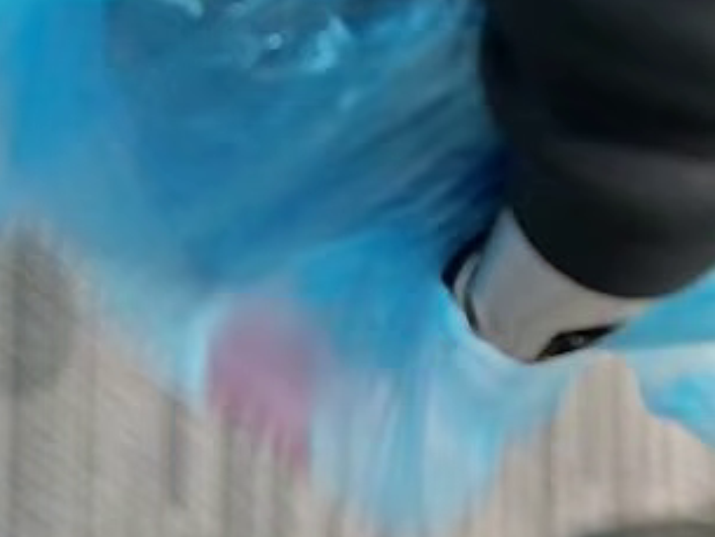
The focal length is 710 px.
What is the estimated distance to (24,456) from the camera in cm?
57.0

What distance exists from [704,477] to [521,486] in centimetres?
35.7

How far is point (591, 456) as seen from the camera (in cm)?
85.6

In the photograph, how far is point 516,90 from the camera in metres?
0.066

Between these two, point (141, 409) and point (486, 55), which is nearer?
point (486, 55)

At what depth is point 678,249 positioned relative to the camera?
70 millimetres

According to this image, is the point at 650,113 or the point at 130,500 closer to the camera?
the point at 650,113

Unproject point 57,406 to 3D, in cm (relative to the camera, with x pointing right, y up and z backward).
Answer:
(-23.3, -10.9, -58.1)

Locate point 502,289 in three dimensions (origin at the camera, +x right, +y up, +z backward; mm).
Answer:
(20, -3, -96)

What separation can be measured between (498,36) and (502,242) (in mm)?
30

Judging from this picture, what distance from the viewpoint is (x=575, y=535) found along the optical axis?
836 mm

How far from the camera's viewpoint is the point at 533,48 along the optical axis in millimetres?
60

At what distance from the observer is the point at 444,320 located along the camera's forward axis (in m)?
0.097

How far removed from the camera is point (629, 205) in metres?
0.064

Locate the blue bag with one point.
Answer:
(237, 139)

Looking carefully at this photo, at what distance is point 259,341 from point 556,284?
0.047 m

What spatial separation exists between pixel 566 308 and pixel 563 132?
3.3 cm

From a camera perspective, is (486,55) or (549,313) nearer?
(486,55)
